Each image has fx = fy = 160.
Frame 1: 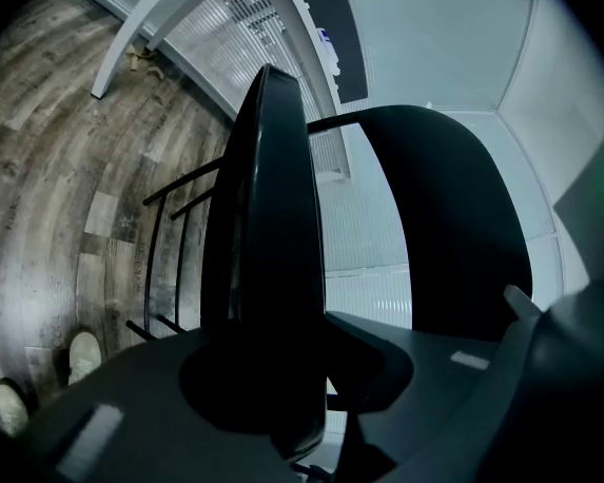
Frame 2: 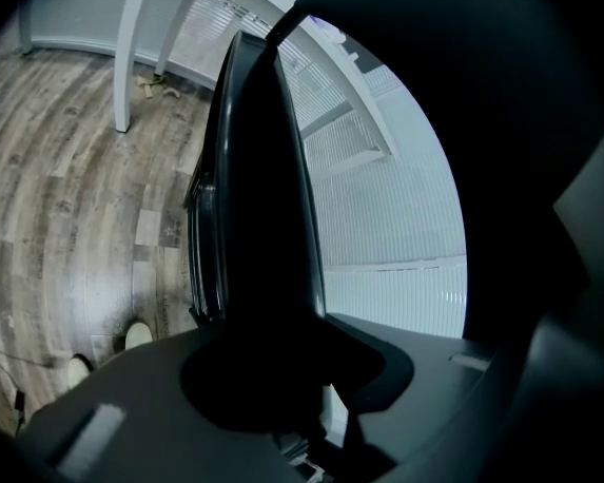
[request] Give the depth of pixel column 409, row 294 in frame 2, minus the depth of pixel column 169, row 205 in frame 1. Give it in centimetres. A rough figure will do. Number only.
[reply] 16
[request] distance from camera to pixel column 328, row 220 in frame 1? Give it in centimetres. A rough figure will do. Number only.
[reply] 104
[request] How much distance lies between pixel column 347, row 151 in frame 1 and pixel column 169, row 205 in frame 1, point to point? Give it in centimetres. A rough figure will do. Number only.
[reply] 86
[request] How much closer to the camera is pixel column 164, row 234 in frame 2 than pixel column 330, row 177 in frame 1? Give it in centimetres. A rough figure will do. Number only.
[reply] 44
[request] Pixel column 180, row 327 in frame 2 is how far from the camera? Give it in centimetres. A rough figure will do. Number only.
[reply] 52
